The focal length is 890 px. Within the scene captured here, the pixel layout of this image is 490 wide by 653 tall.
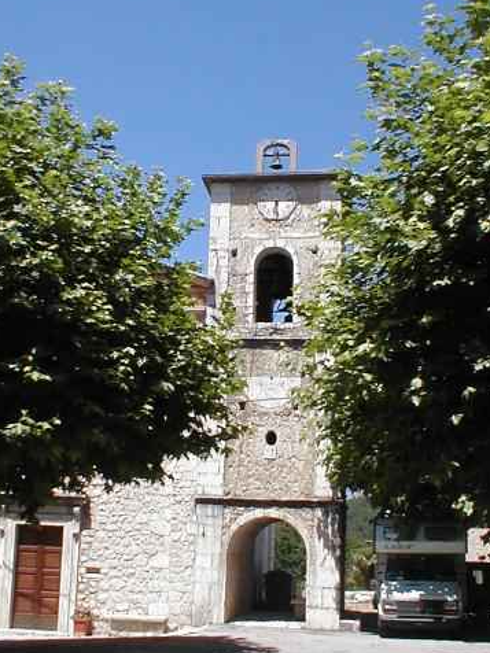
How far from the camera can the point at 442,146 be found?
32.4 ft

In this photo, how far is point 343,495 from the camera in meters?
21.2

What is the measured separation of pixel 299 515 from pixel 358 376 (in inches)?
457

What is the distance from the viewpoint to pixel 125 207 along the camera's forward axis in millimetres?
14128

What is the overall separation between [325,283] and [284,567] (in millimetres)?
47154

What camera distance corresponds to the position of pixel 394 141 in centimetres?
1071

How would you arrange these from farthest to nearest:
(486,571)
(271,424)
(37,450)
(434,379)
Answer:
(486,571) → (271,424) → (37,450) → (434,379)

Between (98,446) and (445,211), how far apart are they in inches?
245

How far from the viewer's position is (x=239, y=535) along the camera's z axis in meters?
21.6

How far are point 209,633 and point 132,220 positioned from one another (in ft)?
31.8

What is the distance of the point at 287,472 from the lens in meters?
21.4

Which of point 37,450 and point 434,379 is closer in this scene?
point 434,379

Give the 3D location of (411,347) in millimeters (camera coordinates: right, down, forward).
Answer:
(1836, 235, 9823)

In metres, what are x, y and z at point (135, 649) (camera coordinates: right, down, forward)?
(-1.86, 5.47, 15.01)

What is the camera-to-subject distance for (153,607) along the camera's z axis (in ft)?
68.7

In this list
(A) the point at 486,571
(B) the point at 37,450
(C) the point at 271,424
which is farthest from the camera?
(A) the point at 486,571

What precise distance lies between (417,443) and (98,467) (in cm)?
560

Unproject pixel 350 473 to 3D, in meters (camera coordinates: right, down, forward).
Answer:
(1.47, 2.05, 12.33)

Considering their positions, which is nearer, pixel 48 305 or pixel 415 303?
pixel 415 303

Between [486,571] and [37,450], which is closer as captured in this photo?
[37,450]

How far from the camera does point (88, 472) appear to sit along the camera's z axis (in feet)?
43.7

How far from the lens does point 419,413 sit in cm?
977

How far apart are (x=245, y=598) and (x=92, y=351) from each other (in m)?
13.7
